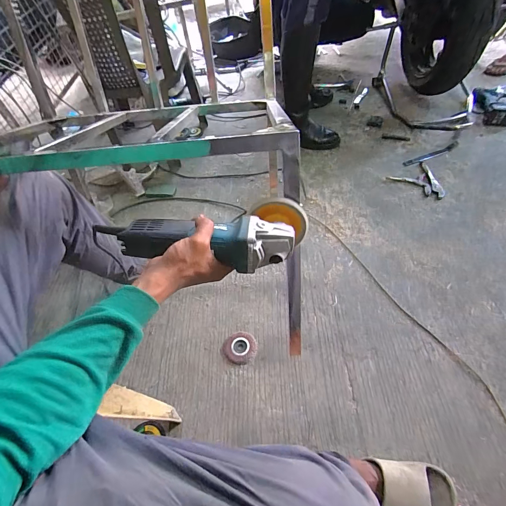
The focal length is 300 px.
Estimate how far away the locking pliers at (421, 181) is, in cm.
119.7
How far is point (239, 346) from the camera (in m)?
0.835
